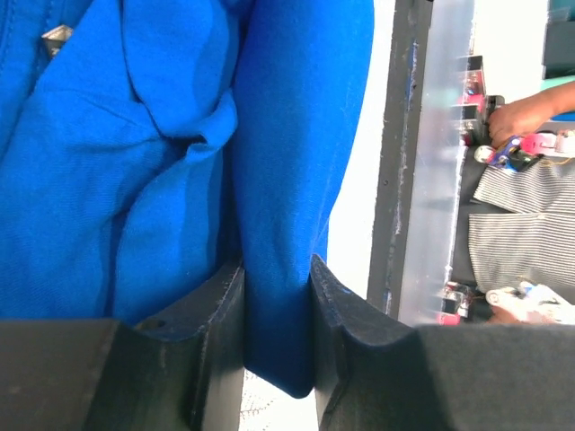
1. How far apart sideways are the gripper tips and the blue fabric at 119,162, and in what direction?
left by 48 mm
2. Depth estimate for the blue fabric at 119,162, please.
roughly 108 mm
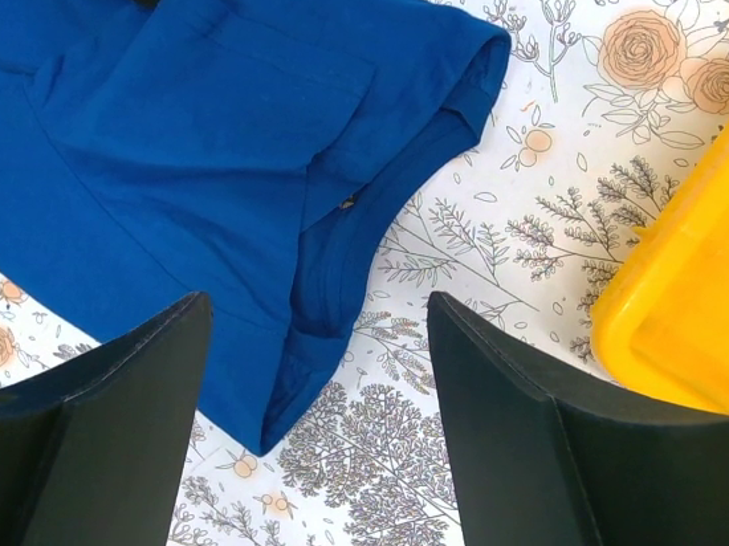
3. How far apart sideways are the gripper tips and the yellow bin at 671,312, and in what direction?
right by 176 mm
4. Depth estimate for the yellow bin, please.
roughly 259 mm
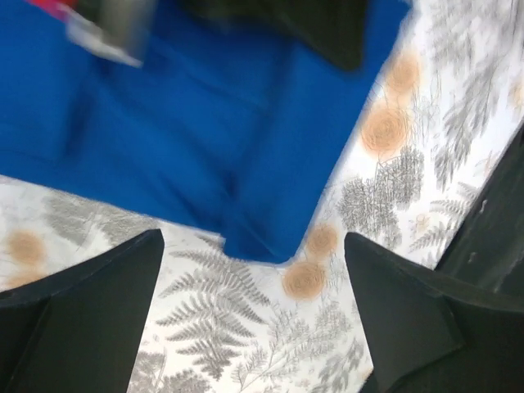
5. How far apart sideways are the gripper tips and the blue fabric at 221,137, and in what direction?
left by 25 mm
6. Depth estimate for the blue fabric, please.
roughly 243 mm
